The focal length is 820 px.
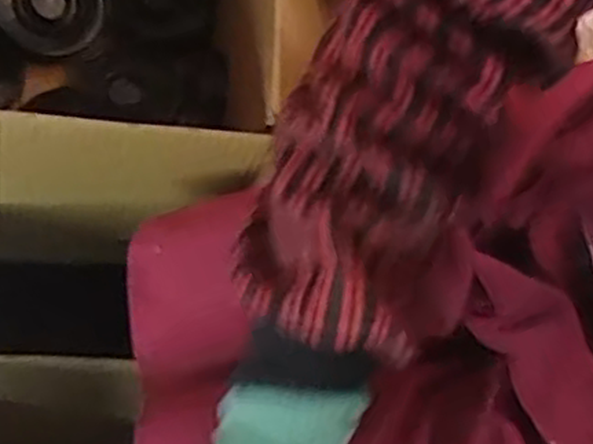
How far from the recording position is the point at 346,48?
0.366 meters

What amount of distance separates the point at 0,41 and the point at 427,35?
0.713 m

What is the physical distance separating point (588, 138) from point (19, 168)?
0.408 m

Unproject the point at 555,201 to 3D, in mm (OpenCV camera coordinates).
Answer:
(170, -13, 525)

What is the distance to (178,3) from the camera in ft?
3.217

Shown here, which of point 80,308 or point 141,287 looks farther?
point 80,308

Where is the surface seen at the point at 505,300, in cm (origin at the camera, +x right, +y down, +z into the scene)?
(12.8, 4.8, 49.7)

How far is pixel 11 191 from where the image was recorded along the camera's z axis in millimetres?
657

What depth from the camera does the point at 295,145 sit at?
1.202 feet

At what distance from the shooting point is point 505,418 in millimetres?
524

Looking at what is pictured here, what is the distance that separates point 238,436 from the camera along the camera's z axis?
0.354 metres

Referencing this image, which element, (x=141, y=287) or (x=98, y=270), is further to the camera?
(x=98, y=270)

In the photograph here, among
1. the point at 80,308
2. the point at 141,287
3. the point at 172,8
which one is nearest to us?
the point at 141,287

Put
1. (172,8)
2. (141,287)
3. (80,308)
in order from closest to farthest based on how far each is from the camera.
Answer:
(141,287) → (80,308) → (172,8)

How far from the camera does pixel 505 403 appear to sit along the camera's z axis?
0.530 metres

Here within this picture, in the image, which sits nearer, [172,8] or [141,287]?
[141,287]

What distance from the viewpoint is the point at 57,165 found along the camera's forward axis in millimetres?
625

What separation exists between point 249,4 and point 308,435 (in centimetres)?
74.9

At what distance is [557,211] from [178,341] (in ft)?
0.888

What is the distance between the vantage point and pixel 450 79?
0.353 metres

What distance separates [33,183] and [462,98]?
0.393m

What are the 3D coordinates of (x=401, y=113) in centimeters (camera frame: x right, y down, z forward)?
(4.6, -4.7, 35.2)

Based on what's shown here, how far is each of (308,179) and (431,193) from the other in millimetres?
53
